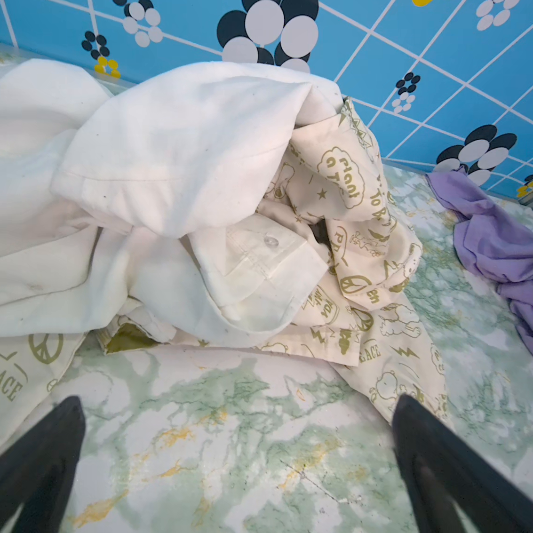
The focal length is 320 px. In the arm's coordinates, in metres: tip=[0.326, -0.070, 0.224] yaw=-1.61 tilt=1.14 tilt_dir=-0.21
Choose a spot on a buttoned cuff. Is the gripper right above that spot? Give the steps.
Buttoned cuff: pixel (265, 252)
Spot straight below the gripper: (140, 460)
Gap right in the picture ≈ 0.063 m
Gap up in the picture ≈ 0.126 m
Picture right, in the arm's axes = (cos(yaw), sin(yaw)) = (cos(-1.61), sin(-1.61)) = (-0.039, -0.999)
Picture up, in the arm's axes = (-sin(yaw), cos(yaw)) = (0.999, -0.039)
Move = gap right × picture right + gap up × picture up = 0.063 × (-0.039, -0.999) + 0.126 × (0.999, -0.039) = (0.123, -0.068) m
New position = tip + move = (0.326, -0.070) + (0.123, -0.068) = (0.449, -0.138) m
Distance to move = √(0.123² + (-0.068)²) = 0.141 m
Lined up (within 0.02 m)? 0.141 ≥ 0.02, so no
